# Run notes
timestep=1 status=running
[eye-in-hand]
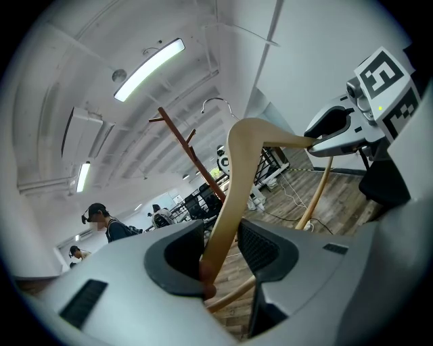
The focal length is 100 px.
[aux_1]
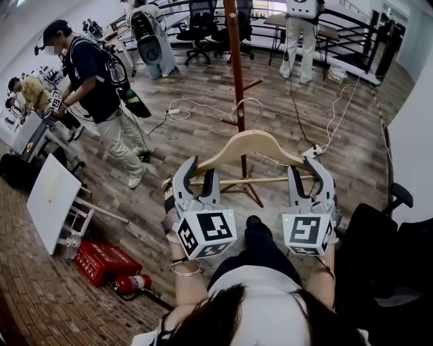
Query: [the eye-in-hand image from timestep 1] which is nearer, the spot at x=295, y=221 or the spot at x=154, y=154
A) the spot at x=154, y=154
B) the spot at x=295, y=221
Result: B)
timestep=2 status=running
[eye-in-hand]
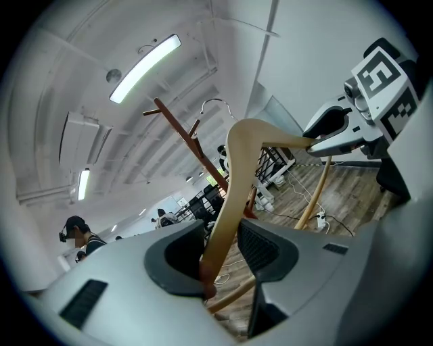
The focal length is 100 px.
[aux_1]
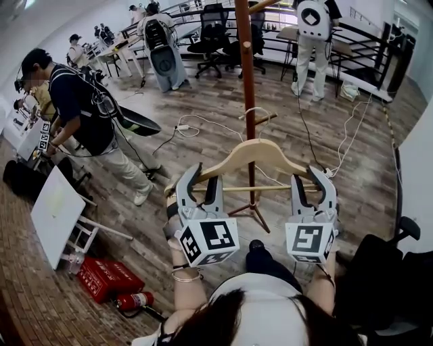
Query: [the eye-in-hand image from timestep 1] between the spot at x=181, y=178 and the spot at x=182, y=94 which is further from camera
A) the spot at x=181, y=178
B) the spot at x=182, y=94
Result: A)
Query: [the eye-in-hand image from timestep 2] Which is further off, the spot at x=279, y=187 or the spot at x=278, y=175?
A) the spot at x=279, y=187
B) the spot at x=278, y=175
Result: B)
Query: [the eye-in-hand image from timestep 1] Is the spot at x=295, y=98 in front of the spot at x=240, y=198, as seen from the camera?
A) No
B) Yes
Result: A)
